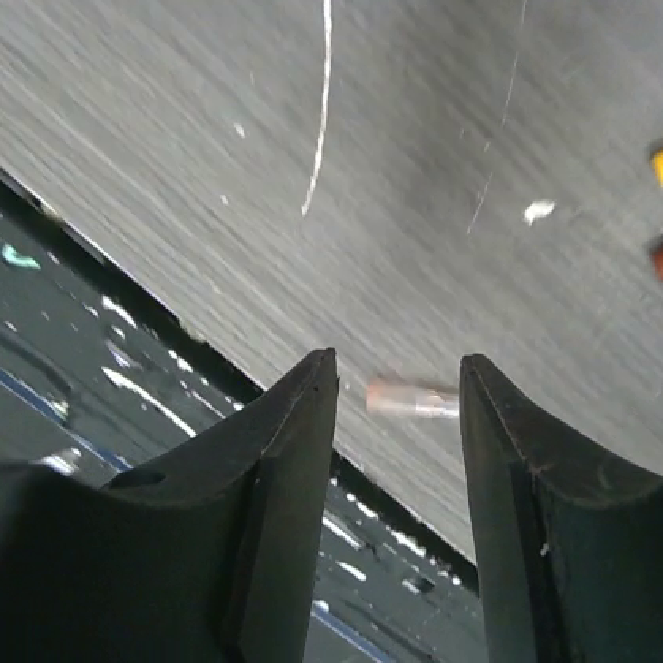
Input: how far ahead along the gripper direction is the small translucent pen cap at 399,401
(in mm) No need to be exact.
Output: 29
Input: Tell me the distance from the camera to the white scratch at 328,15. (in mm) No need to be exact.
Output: 170
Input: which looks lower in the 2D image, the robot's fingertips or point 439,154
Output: the robot's fingertips
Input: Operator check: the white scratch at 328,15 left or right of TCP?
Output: left
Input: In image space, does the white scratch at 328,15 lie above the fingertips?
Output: yes
